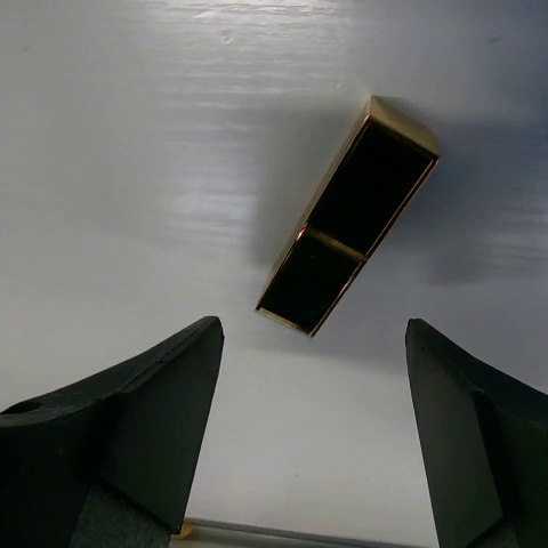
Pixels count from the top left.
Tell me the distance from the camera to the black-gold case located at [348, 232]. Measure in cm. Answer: 13.2 cm.
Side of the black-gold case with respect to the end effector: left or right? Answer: Right.
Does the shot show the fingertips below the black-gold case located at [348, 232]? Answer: Yes.
